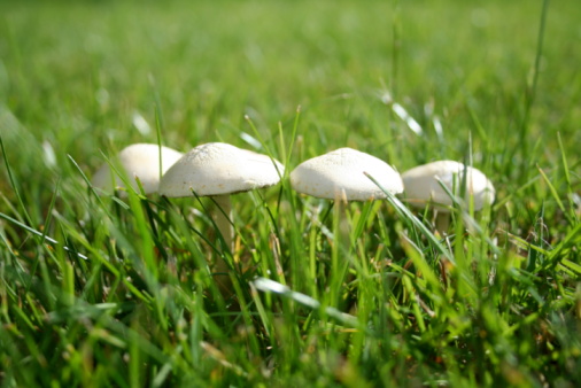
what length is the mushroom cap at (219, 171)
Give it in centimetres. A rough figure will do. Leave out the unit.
5

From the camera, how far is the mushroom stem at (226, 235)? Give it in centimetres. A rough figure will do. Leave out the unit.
32

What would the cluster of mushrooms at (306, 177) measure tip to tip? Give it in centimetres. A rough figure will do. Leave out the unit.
16

